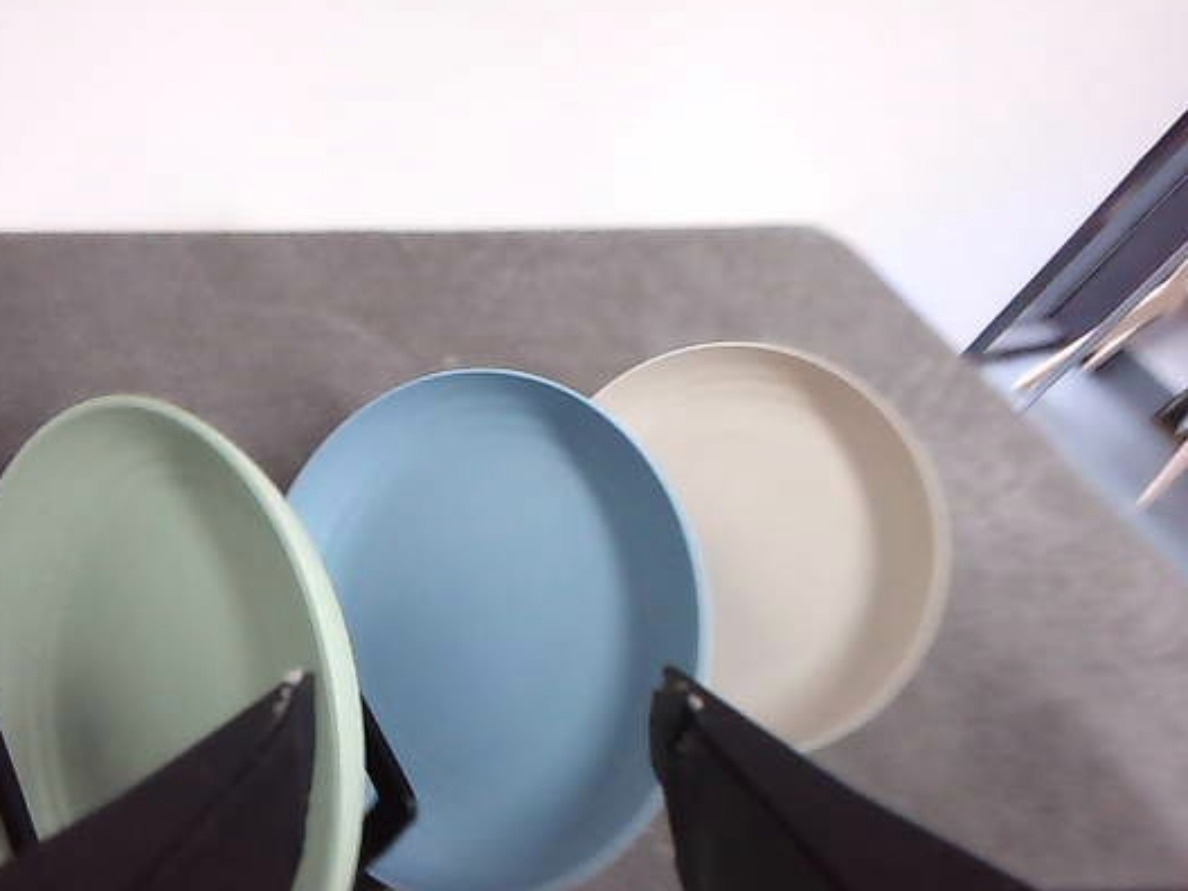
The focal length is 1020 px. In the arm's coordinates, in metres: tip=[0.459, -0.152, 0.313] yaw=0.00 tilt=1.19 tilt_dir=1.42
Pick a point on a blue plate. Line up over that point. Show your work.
Blue plate: pixel (505, 619)
Where the gripper would land: below the picture
Gap right in the picture: about 0.077 m
Gap up in the picture: about 0.177 m
Picture right, in the arm's axes = (cos(yaw), sin(yaw)) = (cos(0.00), sin(0.00)) = (1.000, 0.000)
Picture up, in the arm's axes = (-sin(yaw), cos(yaw)) = (0.000, 1.000)
Move = gap right * picture right + gap up * picture up = 0.077 * (1.000, 0.000) + 0.177 * (0.000, 1.000) = (0.077, 0.177) m
New position = tip + move = (0.459, -0.152) + (0.077, 0.177) = (0.536, 0.025) m
Length of the move = sqrt(0.077^2 + 0.177^2) = 0.193 m
Lined up before moving (within 0.02 m)? 0.193 >= 0.02, so no
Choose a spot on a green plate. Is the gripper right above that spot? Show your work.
Green plate: pixel (145, 633)
Where the gripper would land: below the picture
Gap right in the picture: about -0.050 m
Gap up in the picture: about 0.132 m
Picture right, in the arm's axes = (cos(yaw), sin(yaw)) = (cos(0.00), sin(0.00)) = (1.000, 0.000)
Picture up, in the arm's axes = (-sin(yaw), cos(yaw)) = (0.000, 1.000)
Move = gap right * picture right + gap up * picture up = -0.050 * (1.000, 0.000) + 0.132 * (0.000, 1.000) = (-0.050, 0.132) m
New position = tip + move = (0.459, -0.152) + (-0.050, 0.132) = (0.409, -0.020) m
Length of the move = sqrt((-0.050)^2 + 0.132^2) = 0.141 m
Lined up (within 0.02 m)? 0.141 >= 0.02, so no
